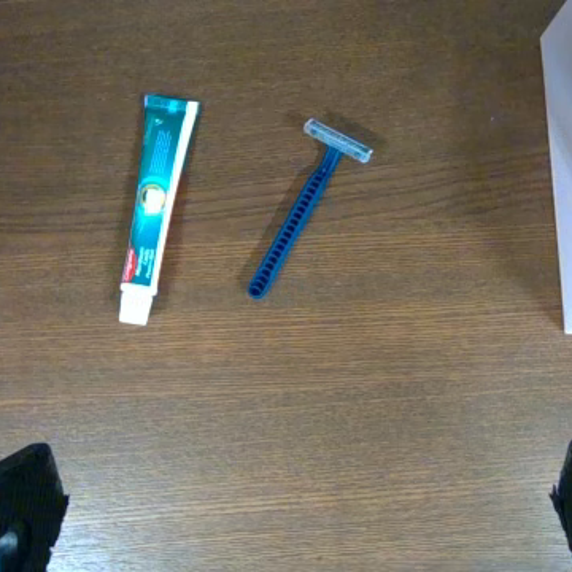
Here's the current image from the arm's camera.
**As the picture shows it, must the toothpaste tube at (158, 207) be moved right or left so that it lines up with the unmoving gripper?**
right

**The toothpaste tube at (158, 207) is the destination. Which way should the blue razor at (312, 207) be pushed: left or right?**
left

